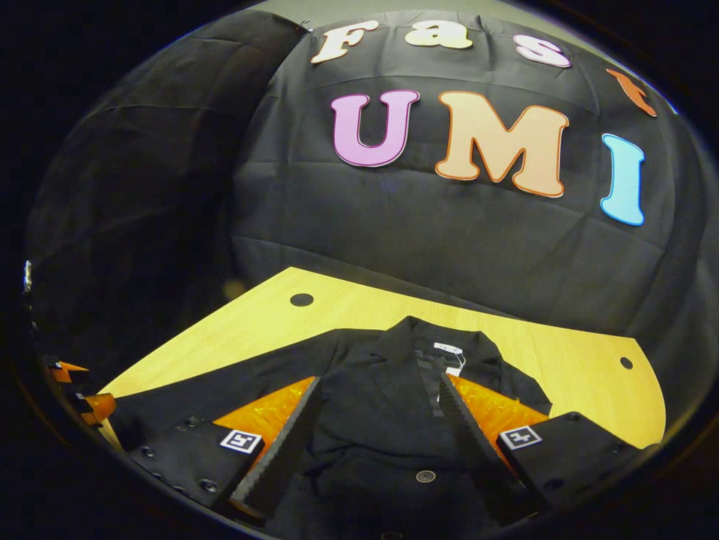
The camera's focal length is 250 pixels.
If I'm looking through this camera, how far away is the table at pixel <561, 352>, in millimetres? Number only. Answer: 370
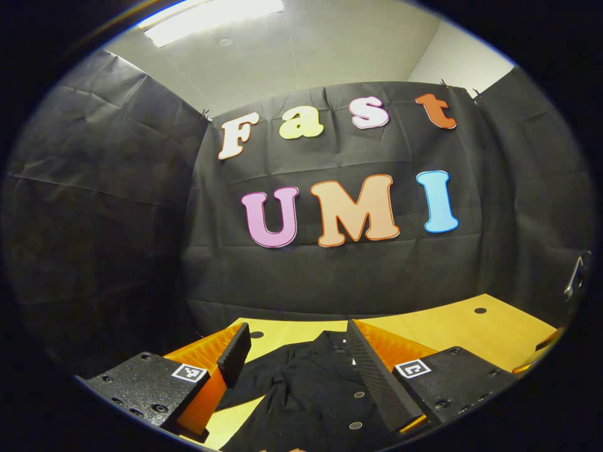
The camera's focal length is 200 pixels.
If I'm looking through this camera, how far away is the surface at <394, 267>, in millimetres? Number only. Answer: 728
